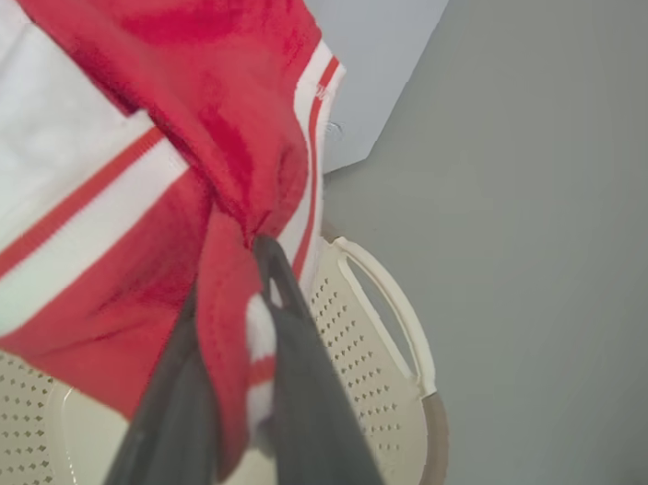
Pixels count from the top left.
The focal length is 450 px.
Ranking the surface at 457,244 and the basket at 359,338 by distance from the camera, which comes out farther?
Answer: the surface at 457,244
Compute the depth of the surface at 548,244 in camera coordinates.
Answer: 0.554 m
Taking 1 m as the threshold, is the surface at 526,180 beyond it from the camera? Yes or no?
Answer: no
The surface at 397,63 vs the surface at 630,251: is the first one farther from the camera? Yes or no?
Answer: no
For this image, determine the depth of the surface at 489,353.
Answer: 0.489 m
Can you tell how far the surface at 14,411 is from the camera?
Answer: 0.332 m
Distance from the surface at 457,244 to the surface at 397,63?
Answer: 0.234 m
